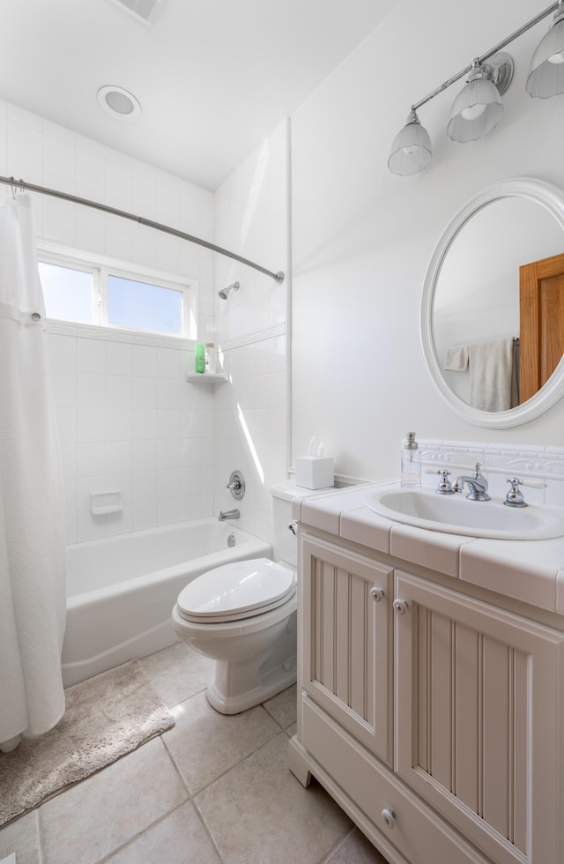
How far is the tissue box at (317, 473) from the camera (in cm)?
158.4
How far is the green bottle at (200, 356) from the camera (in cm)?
242.4
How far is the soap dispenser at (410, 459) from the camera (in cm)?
121.1
